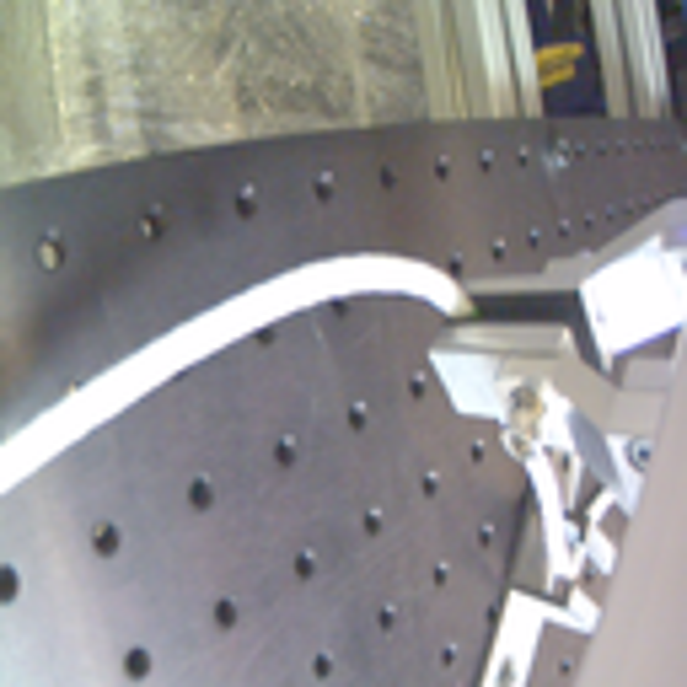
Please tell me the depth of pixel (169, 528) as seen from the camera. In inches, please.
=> roughly 4.9 inches
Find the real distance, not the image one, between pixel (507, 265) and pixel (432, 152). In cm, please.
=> roughly 4.7 centimetres
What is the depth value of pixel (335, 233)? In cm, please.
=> roughly 15.4 centimetres
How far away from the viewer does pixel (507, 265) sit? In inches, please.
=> roughly 8.0 inches
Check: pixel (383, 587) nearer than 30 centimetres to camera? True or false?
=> true
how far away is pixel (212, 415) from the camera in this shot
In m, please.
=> roughly 0.131 metres
